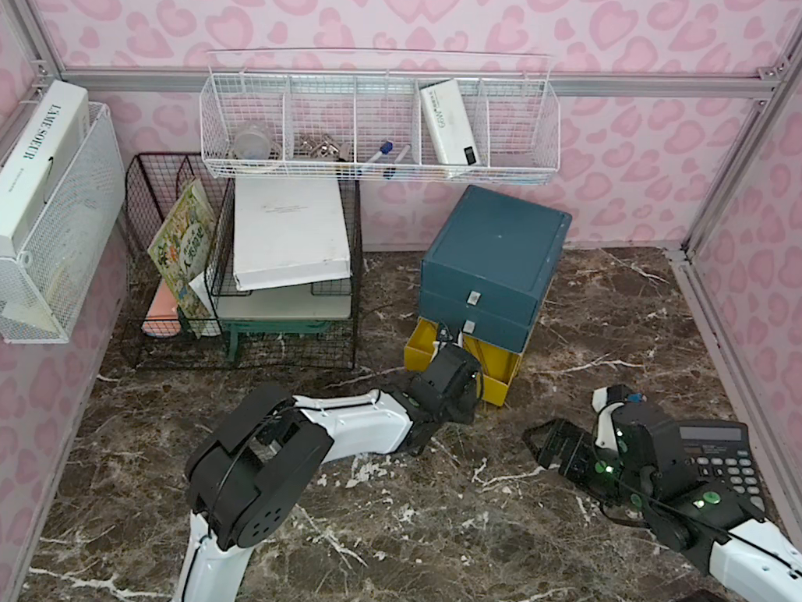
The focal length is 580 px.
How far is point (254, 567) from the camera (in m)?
0.833
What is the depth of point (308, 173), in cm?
104.8
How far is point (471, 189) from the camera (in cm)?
101.4
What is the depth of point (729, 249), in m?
1.161
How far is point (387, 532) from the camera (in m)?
0.864
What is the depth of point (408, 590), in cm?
81.2
